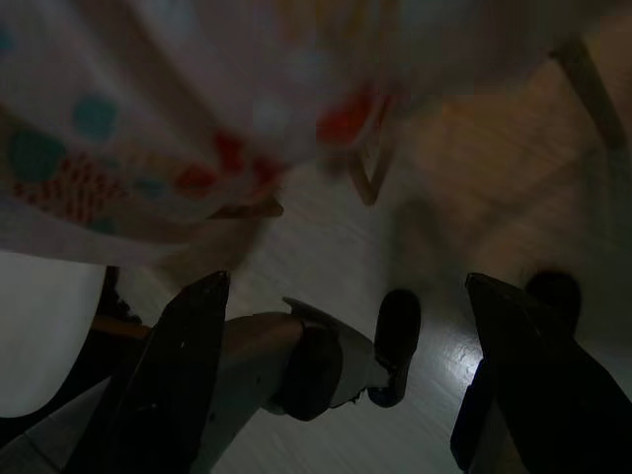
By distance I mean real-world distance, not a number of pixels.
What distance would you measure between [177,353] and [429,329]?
2.077 feet

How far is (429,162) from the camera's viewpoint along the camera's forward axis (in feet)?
2.242

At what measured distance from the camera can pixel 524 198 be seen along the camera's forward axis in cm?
60.5

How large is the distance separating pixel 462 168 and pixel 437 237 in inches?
4.72

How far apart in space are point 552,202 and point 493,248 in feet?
0.347

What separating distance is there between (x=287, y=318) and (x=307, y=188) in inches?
18.78

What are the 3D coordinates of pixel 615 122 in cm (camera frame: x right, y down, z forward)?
(42.1, -15.4, 56.1)

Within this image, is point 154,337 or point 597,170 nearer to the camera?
point 154,337

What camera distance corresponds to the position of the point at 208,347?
3.51 inches

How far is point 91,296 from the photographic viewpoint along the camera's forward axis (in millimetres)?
584

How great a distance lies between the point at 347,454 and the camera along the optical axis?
714 mm

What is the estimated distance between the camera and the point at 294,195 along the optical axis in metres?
0.819

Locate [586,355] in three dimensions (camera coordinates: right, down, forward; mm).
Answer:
(53, 24, 78)

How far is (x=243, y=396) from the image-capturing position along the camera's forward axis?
28.4cm

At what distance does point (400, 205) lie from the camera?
699 mm

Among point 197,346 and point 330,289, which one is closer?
point 197,346

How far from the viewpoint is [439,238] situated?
65.8 centimetres

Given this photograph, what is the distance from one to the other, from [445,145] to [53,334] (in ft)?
2.225

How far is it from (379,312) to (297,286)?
171 millimetres

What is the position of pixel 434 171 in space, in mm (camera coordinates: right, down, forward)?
(199, -103, 677)
